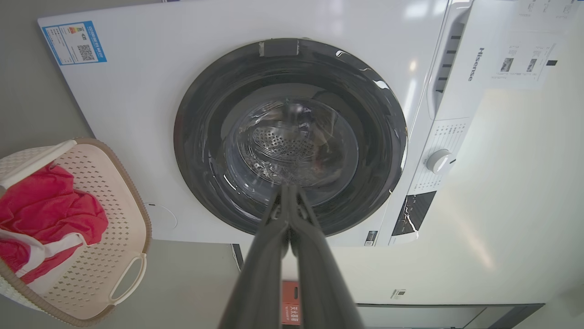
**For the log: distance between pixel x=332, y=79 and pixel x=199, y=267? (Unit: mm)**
1031

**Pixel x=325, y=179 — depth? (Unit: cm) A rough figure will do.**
54

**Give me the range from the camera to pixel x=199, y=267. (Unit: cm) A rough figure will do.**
102

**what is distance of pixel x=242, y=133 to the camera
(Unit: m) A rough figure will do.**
0.48

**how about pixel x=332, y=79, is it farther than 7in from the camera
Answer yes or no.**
Yes

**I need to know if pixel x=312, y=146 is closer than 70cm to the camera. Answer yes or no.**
Yes

